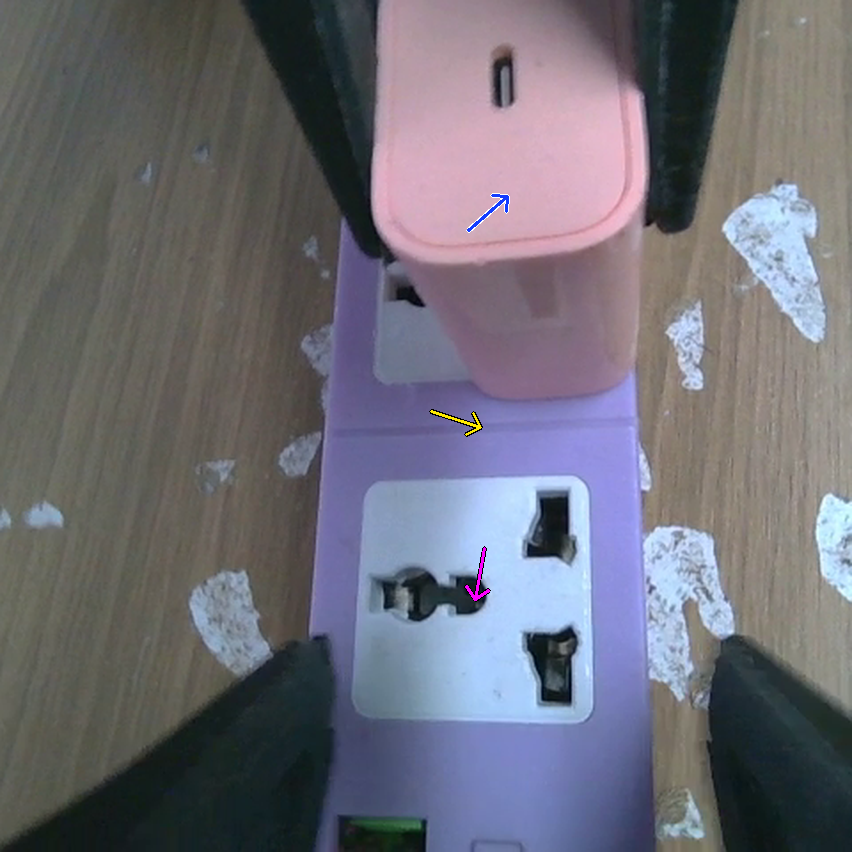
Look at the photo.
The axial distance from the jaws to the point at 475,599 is 0.8 centimetres.
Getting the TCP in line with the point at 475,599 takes 0.6 centimetres to the left and 0.8 centimetres up.
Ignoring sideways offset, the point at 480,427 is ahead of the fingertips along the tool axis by 2.3 centimetres.
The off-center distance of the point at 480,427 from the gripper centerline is 0.6 centimetres to the left.
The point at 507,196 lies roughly 6.4 centimetres from the fingertips.
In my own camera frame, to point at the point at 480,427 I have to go up.
